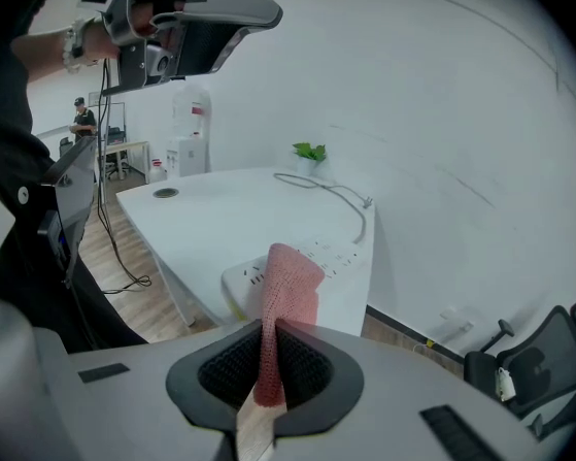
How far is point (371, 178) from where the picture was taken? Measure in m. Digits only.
0.804
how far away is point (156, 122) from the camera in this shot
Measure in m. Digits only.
1.655
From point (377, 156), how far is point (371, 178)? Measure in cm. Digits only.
12.5
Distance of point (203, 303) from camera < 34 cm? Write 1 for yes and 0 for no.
1
